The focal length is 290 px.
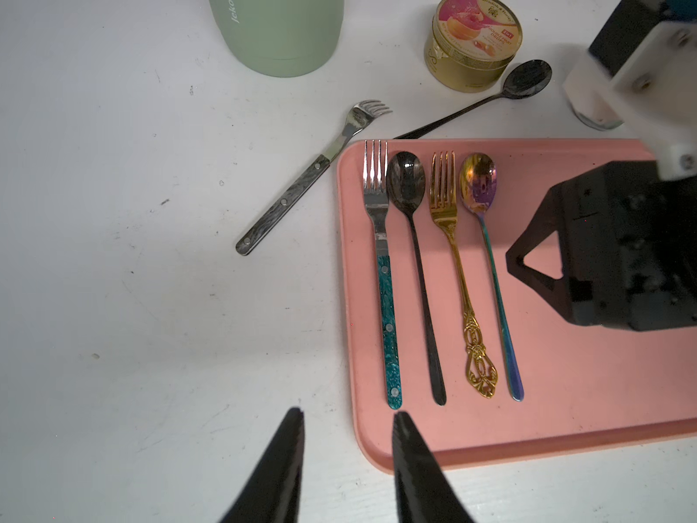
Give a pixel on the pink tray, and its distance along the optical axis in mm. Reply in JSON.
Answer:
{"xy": [594, 408], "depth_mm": 247}

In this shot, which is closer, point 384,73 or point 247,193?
point 247,193

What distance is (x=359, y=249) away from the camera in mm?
268

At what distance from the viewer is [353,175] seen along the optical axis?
0.945 ft

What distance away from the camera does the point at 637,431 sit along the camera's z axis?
0.797 ft

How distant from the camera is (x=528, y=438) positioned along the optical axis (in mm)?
236

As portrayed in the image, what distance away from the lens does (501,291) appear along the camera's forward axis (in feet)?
0.88

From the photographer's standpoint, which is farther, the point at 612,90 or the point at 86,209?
the point at 86,209

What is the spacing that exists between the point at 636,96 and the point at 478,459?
0.23m

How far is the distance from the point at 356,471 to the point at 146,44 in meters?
0.44

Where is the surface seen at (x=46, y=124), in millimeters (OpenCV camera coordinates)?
(-287, -122, 278)

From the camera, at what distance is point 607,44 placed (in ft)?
0.46

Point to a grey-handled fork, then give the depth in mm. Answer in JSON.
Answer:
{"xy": [296, 189], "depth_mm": 268}

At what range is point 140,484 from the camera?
209 millimetres

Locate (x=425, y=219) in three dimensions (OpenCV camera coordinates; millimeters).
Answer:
(74, -39, 282)

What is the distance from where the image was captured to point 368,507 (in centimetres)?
21.5

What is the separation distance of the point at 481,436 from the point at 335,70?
1.190 feet

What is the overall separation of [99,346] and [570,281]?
0.31 m

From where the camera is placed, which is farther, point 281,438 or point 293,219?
point 293,219
